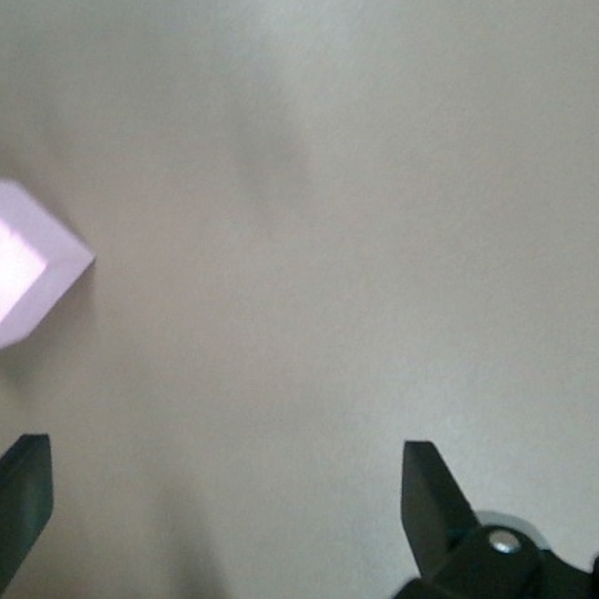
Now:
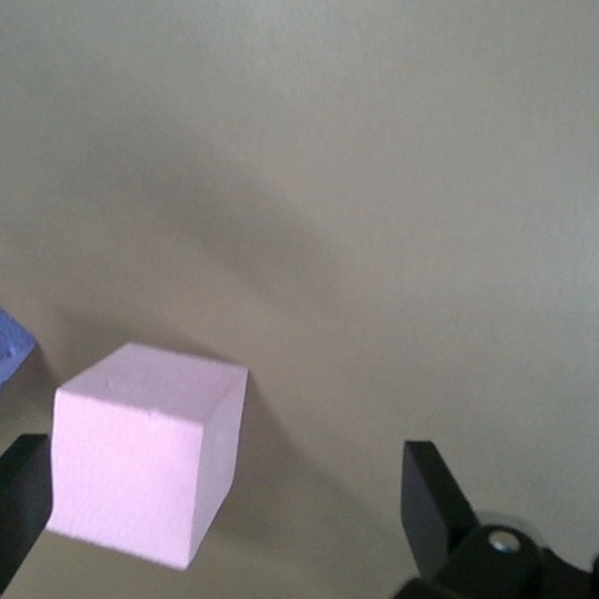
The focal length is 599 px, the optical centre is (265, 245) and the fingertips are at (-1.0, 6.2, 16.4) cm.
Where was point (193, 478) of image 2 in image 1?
[12, 301]
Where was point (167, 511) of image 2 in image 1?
out of view
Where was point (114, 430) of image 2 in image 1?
out of view
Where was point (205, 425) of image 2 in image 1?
[47, 268]
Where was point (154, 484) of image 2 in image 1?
out of view
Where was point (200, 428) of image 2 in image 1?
[43, 267]
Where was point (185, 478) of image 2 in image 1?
[6, 297]
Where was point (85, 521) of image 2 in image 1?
out of view
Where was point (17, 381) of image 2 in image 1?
out of view
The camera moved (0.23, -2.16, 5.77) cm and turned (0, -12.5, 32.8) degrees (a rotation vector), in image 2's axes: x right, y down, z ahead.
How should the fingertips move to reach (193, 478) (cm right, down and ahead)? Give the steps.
In image 1: (12, 301)
Lens distortion: small
Without the rotation = (12, 301) rotated by (0, 12.5, -32.8) degrees = (214, 384)
Shift in y = 384 − 478 = -94 px
Pixels from centre = 384 − 245 = 139 px
Depth = (focal length × move down − pixels from centre × move ahead) ÷ shift = (599 × (-2.16) − 139 × 5.77) ÷ (-94) = (-1293.84 − 802.03) ÷ (-94) = -2095.87 ÷ (-94) = 22.3 cm
Right of the camera = (x − centre x) × depth ÷ focal length = (193 − 265) × 22.3 ÷ 599 = -2.7 cm
Down from the camera = (y − centre y) × depth ÷ focal length = (478 − 245) × 22.3 ÷ 599 = 8.7 cm
From the fingertips = (right, down, depth) − fingertips = (-2.7, 8.7, 22.3) − (-1.0, 6.2, 16.4) = (-1.7, 2.5, 5.9) cm
Between the fingers? no
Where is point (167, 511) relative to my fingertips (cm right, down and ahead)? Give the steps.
In image 1: out of view, so can't triangulate
Estimated depth ≈ 22.0 cm
Right of the camera = (x − centre x) × depth ÷ focal length = (167 − 265) × 22.0 ÷ 599 = -3.6 cm
Down from the camera = (y − centre y) × depth ÷ focal length = (511 − 245) × 22.0 ÷ 599 = 9.8 cm
From the fingertips = (right, down, depth) − fingertips = (-3.6, 9.8, 22.0) − (-1.0, 6.2, 16.4) = (-2.6, 3.6, 5.6) cm
Between the fingers? no
